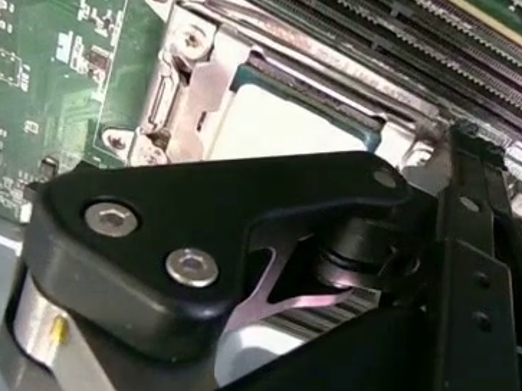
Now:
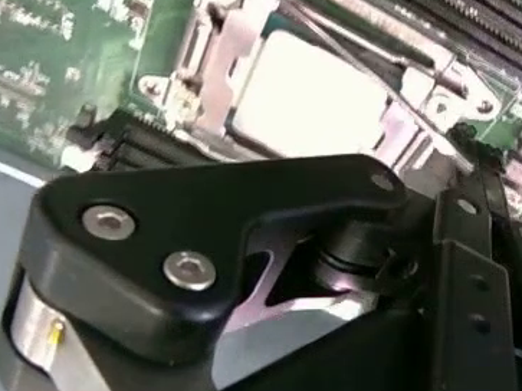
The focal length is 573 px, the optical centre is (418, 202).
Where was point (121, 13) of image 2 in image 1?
[81, 65]
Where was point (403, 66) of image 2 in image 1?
[382, 120]
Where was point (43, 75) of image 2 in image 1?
[0, 128]
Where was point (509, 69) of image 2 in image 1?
[495, 123]
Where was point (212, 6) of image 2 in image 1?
[177, 59]
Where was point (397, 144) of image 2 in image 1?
hidden
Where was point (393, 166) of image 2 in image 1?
hidden
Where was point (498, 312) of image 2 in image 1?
on the gripper
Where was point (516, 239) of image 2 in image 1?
on the gripper
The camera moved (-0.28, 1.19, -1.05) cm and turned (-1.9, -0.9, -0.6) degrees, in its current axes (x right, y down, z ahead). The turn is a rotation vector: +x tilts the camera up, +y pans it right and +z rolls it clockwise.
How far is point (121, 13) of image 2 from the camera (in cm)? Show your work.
In image 1: (81, 65)
Lens distortion: small
Without the rotation = (81, 65) rotated by (1.9, 0.9, 0.6) degrees = (92, 43)
Parallax in y = 43 - 13 = 30 px
Pixels from centre = 43 - 202 = -159 px
Depth = (focal length * move down - pixels from centre * move ahead) / parallax = (573 * 1.19 - (-159) * (-1.05)) / 30 = (681.87 - 166.95) / 30 = 514.92 / 30 = 17.2 cm
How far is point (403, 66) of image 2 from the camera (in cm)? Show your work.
In image 1: (382, 120)
Lens distortion: small
Without the rotation = (382, 120) rotated by (1.9, 0.9, 0.6) degrees = (392, 100)
Parallax in y = 100 - 66 = 34 px
Pixels from centre = 100 - 202 = -102 px
Depth = (focal length * move down - pixels from centre * move ahead) / parallax = (573 * 1.19 - (-102) * (-1.05)) / 34 = (681.87 - 107.1) / 34 = 574.77 / 34 = 16.9 cm
